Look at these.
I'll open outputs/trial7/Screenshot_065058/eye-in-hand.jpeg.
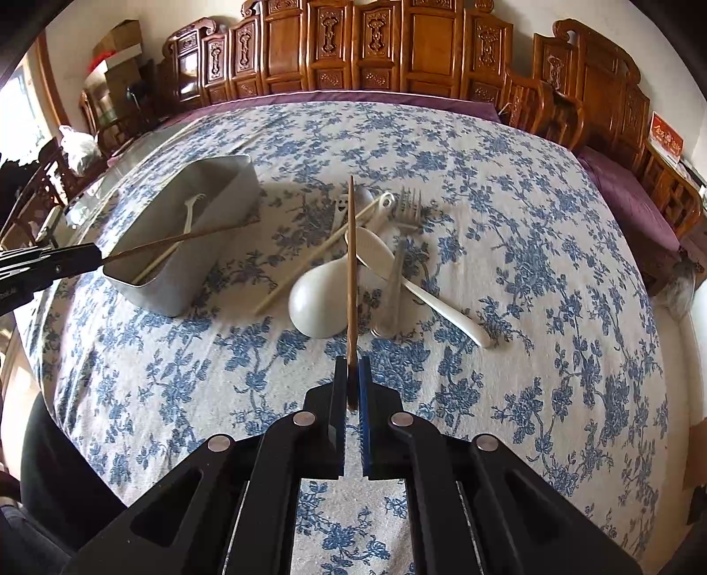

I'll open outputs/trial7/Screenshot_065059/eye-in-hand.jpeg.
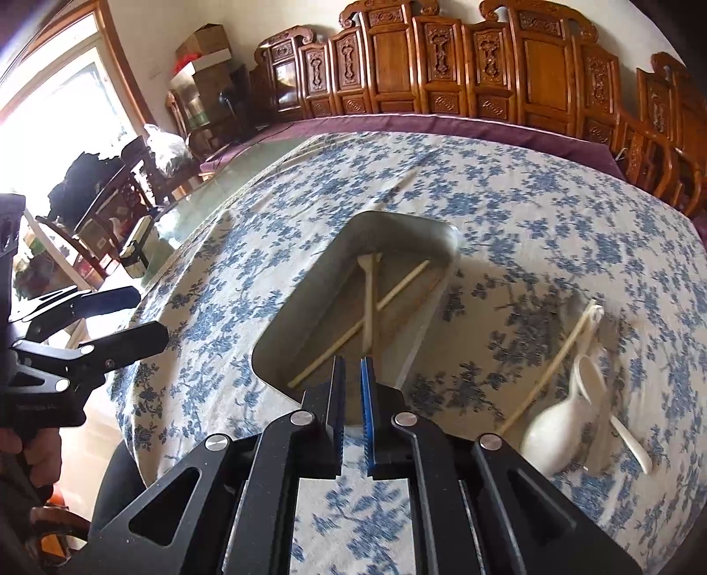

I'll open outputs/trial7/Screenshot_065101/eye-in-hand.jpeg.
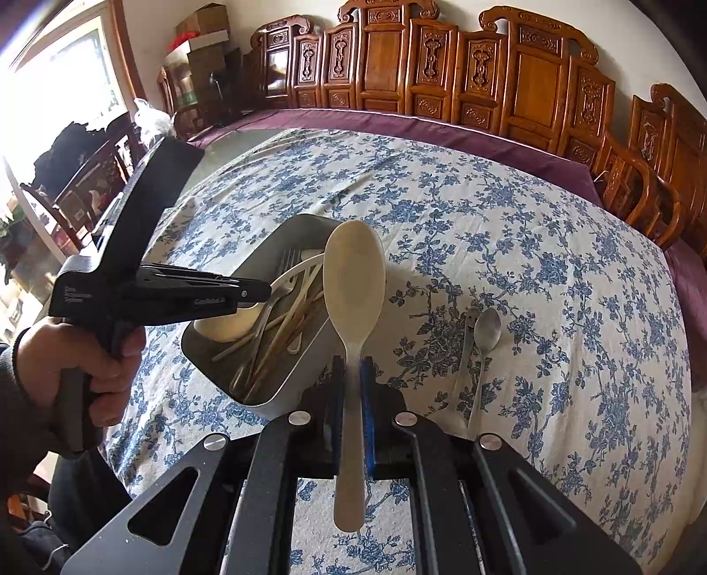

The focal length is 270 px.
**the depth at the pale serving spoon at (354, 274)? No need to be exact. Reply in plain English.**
Maybe 14 cm.

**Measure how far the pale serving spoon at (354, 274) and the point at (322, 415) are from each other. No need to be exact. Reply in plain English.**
Roughly 7 cm in a straight line.

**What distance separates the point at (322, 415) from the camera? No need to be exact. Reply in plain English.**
8 cm, roughly.

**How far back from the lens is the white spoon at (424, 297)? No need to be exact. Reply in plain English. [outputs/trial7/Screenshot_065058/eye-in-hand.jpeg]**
Depth: 22 cm.

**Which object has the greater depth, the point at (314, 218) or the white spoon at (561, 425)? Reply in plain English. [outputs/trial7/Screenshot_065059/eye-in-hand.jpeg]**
the point at (314, 218)

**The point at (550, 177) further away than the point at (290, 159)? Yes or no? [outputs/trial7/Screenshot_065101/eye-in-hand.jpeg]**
yes

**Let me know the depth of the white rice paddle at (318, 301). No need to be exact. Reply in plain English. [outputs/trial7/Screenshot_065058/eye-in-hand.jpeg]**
About 20 cm.

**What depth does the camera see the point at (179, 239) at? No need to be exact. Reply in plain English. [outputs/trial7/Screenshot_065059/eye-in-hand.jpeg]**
Estimated at 51 cm.

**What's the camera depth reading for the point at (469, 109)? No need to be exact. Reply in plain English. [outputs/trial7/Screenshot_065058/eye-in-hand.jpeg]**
That's 77 cm.

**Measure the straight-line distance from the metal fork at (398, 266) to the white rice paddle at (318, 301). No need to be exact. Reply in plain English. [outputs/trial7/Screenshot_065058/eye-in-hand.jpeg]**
That's roughly 8 cm.

